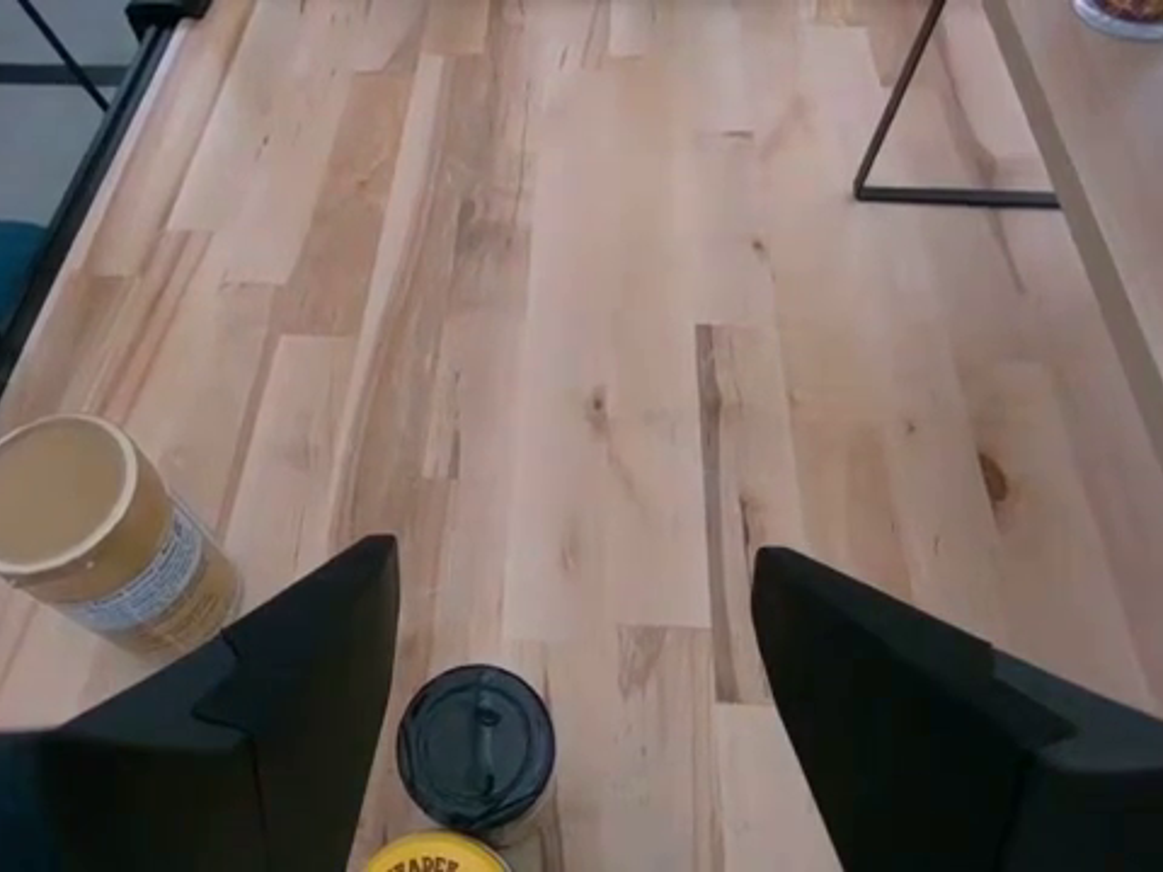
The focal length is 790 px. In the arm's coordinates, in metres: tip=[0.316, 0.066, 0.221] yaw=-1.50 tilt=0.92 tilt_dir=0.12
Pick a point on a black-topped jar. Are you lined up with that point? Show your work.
Black-topped jar: at (473, 735)
Spot straight below the gripper: (569, 805)
Gap right in the image ≈ -0.028 m
Gap up in the image ≈ 0.004 m
Image right, in the arm's axes = (cos(yaw), sin(yaw)) = (cos(-1.50), sin(-1.50)) = (0.071, -0.997)
Image up, in the arm's axes = (-sin(yaw), cos(yaw)) = (0.997, 0.071)
Move = gap right × image right + gap up × image up = -0.028 × (0.071, -0.997) + 0.004 × (0.997, 0.071) = (0.002, 0.028) m
Target = tip + move = (0.316, 0.066) + (0.002, 0.028) = (0.318, 0.094) m
Length of the move = √(0.002² + 0.028²) = 0.028 m
Lined up (within 0.02 m)? 0.028 ≥ 0.02, so no
